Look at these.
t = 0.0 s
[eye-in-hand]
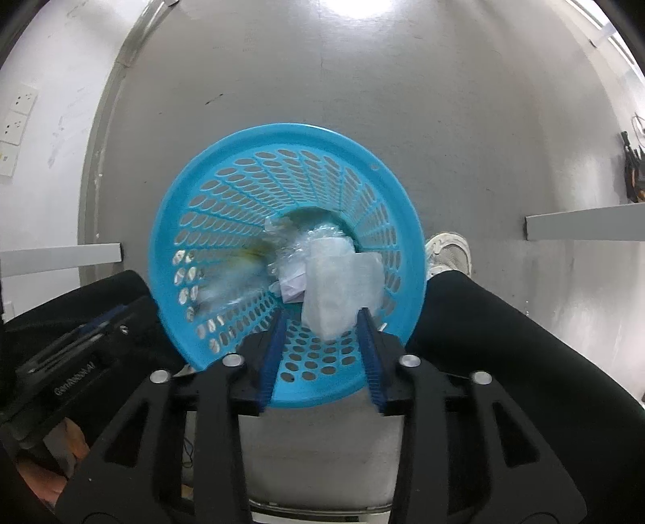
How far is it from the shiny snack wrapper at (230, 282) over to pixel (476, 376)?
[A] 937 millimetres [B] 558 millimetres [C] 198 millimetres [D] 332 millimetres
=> D
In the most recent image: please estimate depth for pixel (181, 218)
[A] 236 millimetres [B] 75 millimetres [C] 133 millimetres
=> A
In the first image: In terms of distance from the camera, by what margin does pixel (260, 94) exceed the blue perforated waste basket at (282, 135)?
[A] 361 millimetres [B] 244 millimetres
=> B
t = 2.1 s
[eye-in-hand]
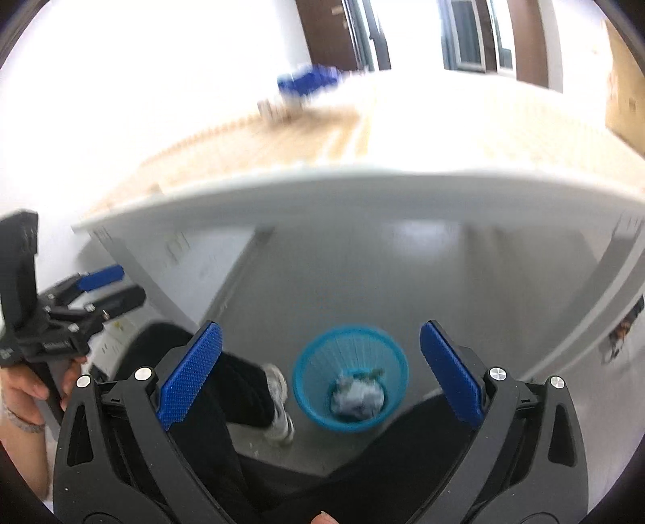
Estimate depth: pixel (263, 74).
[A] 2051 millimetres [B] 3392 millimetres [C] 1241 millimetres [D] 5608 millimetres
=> C
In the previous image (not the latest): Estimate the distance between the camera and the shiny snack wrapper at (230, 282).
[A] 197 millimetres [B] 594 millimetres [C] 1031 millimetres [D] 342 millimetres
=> D
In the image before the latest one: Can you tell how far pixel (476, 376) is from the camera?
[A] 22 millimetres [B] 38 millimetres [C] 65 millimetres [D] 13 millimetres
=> C
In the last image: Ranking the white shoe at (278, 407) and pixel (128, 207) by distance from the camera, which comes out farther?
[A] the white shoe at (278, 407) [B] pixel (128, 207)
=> A
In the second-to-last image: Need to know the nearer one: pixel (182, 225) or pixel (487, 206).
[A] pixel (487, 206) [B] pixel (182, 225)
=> B
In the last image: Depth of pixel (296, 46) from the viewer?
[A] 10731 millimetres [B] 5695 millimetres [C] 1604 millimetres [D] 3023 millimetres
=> C
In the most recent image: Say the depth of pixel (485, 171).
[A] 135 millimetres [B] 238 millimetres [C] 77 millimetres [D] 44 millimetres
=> A
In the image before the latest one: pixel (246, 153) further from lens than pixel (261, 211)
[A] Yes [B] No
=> B
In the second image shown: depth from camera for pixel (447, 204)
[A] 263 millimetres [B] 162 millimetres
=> B
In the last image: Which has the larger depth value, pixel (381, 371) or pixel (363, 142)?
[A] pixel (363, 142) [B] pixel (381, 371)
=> B
